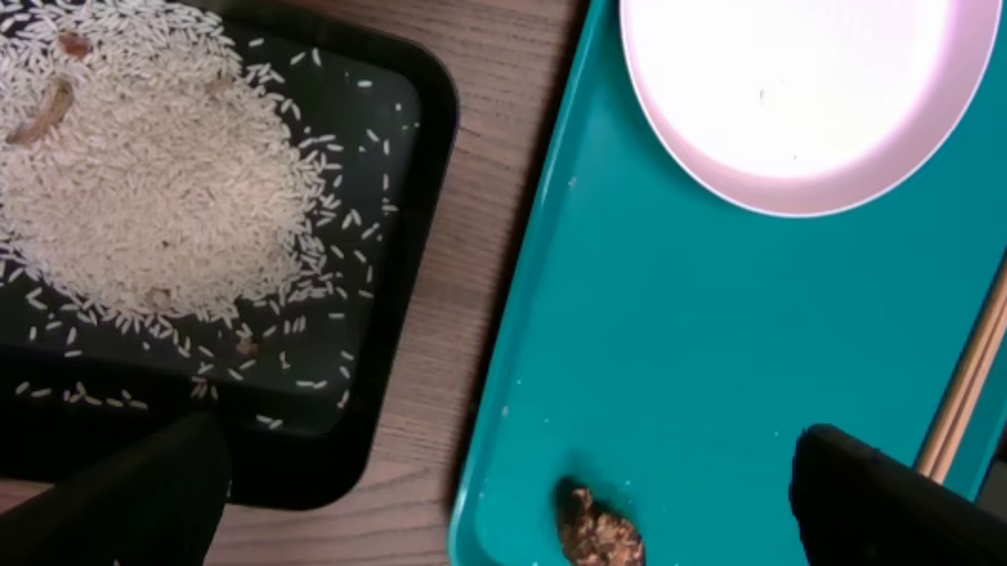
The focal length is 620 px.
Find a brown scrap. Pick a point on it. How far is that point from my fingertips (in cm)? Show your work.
Where the fingertips would meet: pixel (507, 447), depth ~ 9.5 cm
Brown scrap: pixel (31, 132), depth ~ 22.7 cm
Ahead = object depth - fingertip depth = 22.7 - 9.5 = 13.2 cm
Right of the fingertips ~ -17.8 cm
Down from the fingertips ~ -7.0 cm
Distance = sqrt(ahead**2 + right**2 + down**2) = sqrt(13.2**2 + (-17.8)**2 + (-7.0)**2) = 23.2 cm
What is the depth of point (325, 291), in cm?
26.4
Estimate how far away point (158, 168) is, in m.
0.238
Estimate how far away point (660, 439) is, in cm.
31.6
